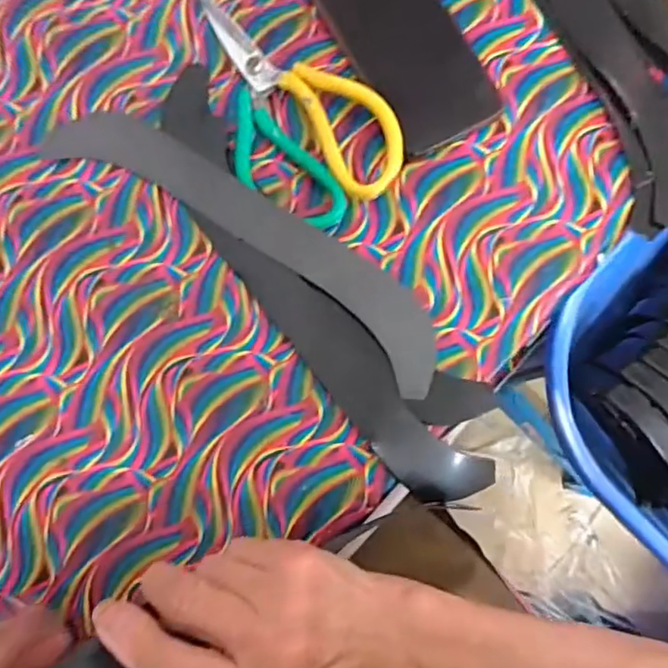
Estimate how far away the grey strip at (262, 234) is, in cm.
38.2
